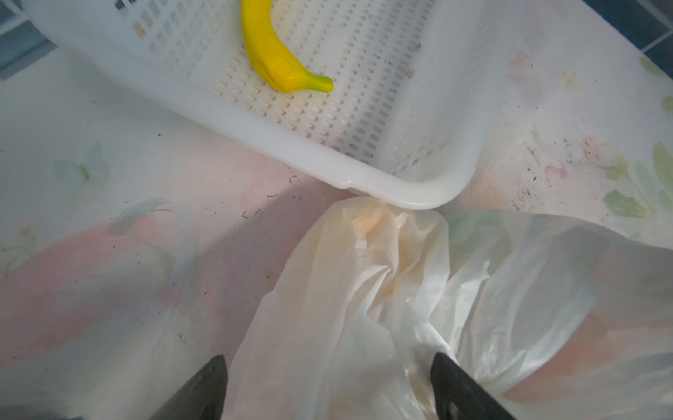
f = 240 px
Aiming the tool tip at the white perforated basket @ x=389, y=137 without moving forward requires 6.1 centimetres right and 5.4 centimetres up.
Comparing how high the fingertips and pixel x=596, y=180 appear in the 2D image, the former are lower.
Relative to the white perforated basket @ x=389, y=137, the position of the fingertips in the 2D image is lower.
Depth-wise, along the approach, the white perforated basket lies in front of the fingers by 18.7 centimetres.
